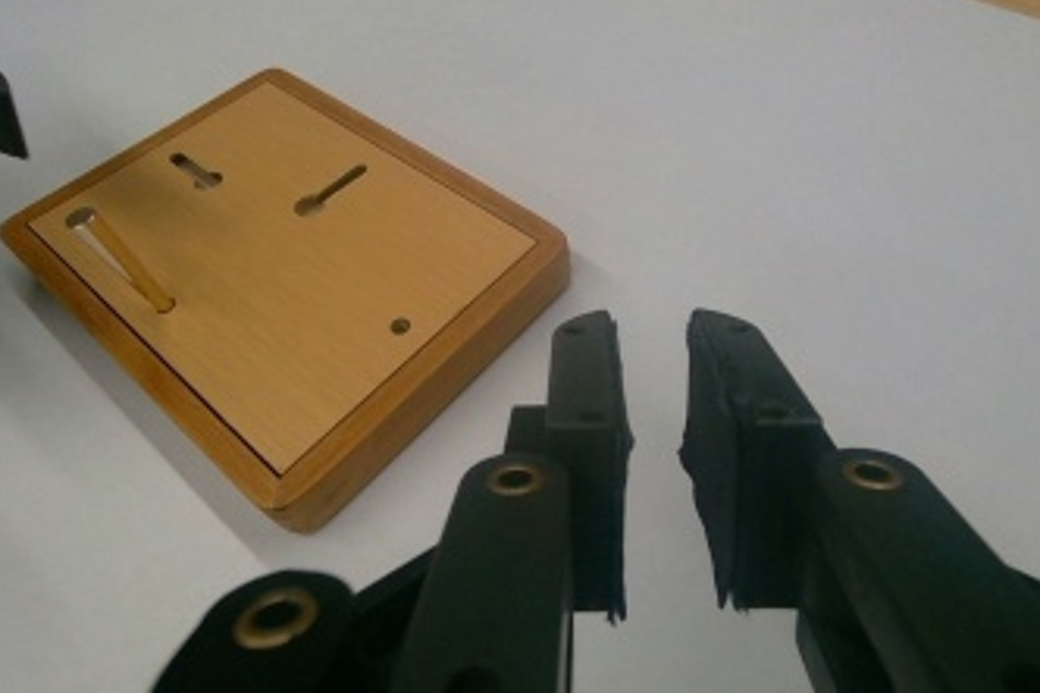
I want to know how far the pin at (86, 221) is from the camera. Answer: It's about 20.6 cm away.
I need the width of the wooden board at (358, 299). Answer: Around 12.0 cm, I'd say.
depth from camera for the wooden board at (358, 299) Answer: The wooden board at (358, 299) sits about 21.3 cm away.
